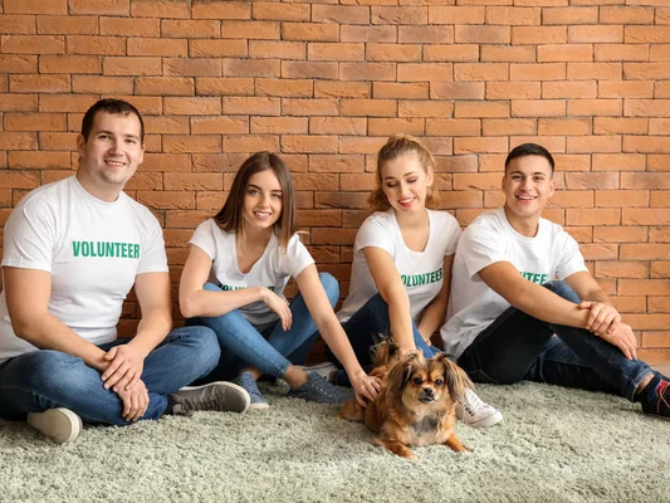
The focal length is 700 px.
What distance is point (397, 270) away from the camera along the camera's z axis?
2912mm

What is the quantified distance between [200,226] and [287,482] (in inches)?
50.3

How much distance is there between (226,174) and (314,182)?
422mm

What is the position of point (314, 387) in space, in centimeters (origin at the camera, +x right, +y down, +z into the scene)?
(-8, 53, 271)

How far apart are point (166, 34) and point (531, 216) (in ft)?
6.08

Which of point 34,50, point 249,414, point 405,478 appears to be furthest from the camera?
point 34,50

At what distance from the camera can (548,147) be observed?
3371 millimetres

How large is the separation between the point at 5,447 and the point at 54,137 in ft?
5.25

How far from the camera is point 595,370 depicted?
2.58 metres

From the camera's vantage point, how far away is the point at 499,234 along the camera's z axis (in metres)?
2.88

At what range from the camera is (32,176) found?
327 cm

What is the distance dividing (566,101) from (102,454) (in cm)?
258

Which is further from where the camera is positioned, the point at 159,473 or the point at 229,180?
the point at 229,180

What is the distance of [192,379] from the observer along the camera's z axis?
100 inches

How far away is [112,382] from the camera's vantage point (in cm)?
224

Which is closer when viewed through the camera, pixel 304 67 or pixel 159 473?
pixel 159 473

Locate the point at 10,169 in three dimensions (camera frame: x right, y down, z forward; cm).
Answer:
(-151, -38, 326)

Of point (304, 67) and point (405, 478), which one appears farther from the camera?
point (304, 67)

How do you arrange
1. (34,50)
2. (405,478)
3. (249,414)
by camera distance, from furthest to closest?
(34,50) > (249,414) > (405,478)

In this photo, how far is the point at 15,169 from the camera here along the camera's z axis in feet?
10.7

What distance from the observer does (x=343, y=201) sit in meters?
3.39

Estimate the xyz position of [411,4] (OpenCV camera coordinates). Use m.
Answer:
(0.36, -1.17, 3.29)

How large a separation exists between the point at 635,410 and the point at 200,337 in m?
1.63
